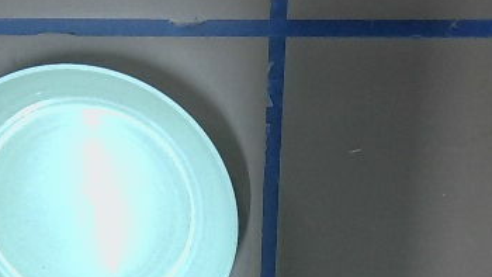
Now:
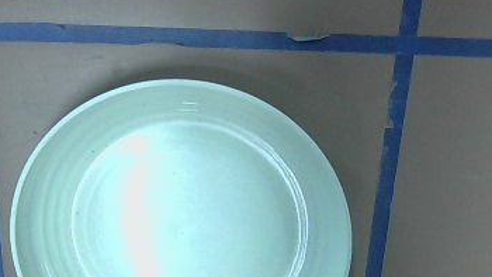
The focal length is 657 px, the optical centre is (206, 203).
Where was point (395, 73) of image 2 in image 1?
[270, 55]
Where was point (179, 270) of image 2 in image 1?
[85, 248]
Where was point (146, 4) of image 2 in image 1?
out of view
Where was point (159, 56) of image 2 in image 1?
[53, 46]
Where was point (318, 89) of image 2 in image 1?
[200, 71]
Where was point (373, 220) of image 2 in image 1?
[263, 194]
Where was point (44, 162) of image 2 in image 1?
out of view
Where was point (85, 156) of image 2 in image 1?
out of view
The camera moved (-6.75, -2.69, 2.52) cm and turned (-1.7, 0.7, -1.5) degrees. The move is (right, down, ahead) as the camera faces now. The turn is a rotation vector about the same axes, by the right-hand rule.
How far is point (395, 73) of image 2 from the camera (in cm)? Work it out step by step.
In image 1: (270, 55)
Lens distortion: small
Corrected for the turn = (270, 55) rotated by (1.7, -0.7, 1.5) degrees = (266, 36)
Shift in x = 266 − 395 = -129 px
Pixels from centre = 266 − 206 = 60 px
Depth = (focal length × move right − pixels from centre × move ahead) / shift = (657 × (-6.75) − 60 × 2.52) / (-129) = (-4434.75 − 151.2) / (-129) = -4585.95 / (-129) = 35.5 cm
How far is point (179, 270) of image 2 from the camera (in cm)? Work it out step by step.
In image 1: (85, 248)
Lens distortion: small
Corrected for the turn = (85, 248) rotated by (1.7, -0.7, 1.5) degrees = (76, 225)
Shift in x = 76 − 179 = -103 px
Pixels from centre = 76 − 206 = -130 px
Depth = (focal length × move right − pixels from centre × move ahead) / shift = (657 × (-6.75) − (-130) × 2.52) / (-103) = (-4434.75 − (-327.6)) / (-103) = -4107.15 / (-103) = 39.9 cm
